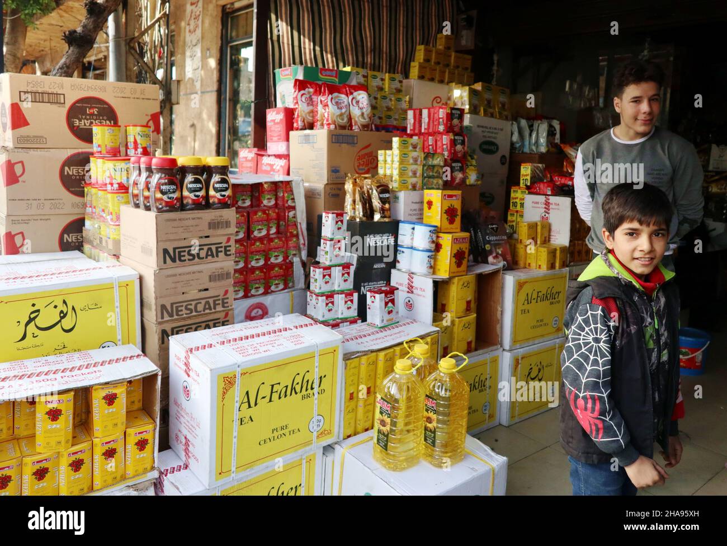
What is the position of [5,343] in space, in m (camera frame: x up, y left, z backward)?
(-0.29, 1.48, -2.38)

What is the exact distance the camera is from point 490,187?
5.18 m

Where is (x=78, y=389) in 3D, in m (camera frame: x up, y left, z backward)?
(-0.44, 1.09, -2.20)

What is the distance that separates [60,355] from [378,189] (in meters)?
2.04

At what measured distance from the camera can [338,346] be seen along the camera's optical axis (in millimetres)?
2637

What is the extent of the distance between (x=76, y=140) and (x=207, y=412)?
6.75 feet

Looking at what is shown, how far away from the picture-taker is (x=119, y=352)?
2.53m

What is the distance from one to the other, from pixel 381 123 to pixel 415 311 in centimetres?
188

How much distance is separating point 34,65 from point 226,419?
19.1 meters

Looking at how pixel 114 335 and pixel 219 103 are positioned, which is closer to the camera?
pixel 114 335

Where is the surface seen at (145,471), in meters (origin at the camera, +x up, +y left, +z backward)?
(-0.80, 0.87, -2.30)

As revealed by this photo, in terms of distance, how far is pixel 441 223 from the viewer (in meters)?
3.59

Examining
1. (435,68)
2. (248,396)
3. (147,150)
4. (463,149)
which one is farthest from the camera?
(435,68)

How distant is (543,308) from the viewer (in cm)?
405

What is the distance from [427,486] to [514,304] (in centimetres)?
179

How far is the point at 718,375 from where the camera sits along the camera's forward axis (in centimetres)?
484

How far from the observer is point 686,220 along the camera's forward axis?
315 cm

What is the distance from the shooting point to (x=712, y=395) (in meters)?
4.42

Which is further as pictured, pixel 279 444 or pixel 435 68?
pixel 435 68

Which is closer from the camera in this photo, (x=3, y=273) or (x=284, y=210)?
(x=3, y=273)

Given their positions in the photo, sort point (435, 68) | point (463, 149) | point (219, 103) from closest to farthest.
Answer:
point (463, 149) < point (435, 68) < point (219, 103)

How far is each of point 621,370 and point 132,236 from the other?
2.21 metres

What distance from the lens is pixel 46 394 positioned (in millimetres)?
2055
